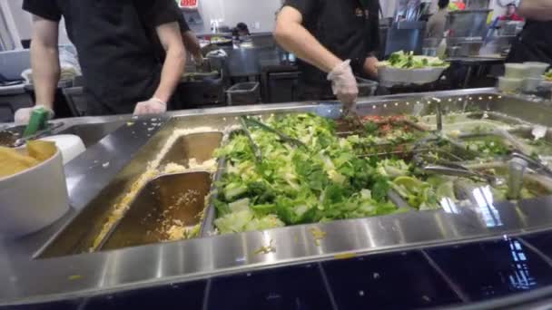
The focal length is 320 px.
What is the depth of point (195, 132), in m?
0.927
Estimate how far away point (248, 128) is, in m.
0.893
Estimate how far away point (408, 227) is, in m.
0.445
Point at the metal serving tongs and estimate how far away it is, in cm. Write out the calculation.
Pixel: (463, 173)
Endpoints: (424, 167), (504, 181)
Apparent span = √((504 - 424)² + (181 - 167)²) = 81 px
Physical span ≈ 15.9 cm
Depth = focal length × physical span / apparent span = 320 × 15.9 / 81 = 62.8 cm
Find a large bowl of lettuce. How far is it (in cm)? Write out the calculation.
Pixel: (409, 69)
Endpoints: (378, 72), (448, 67)
Apparent span = √((448 - 378)² + (72 - 67)²) = 70 px
Physical span ≈ 23.3 cm
Depth = focal length × physical span / apparent span = 320 × 23.3 / 70 = 106.5 cm
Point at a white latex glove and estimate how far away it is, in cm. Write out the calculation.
Pixel: (344, 84)
Endpoints: (340, 63), (350, 110)
Apparent span = √((350 - 340)² + (110 - 63)²) = 48 px
Physical span ≈ 14.3 cm
Depth = focal length × physical span / apparent span = 320 × 14.3 / 48 = 95.3 cm
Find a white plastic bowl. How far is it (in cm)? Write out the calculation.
Pixel: (408, 75)
Endpoints: (378, 77), (442, 72)
Apparent span = √((442 - 378)² + (77 - 72)²) = 64 px
Physical span ≈ 21.3 cm
Depth = focal length × physical span / apparent span = 320 × 21.3 / 64 = 106.5 cm
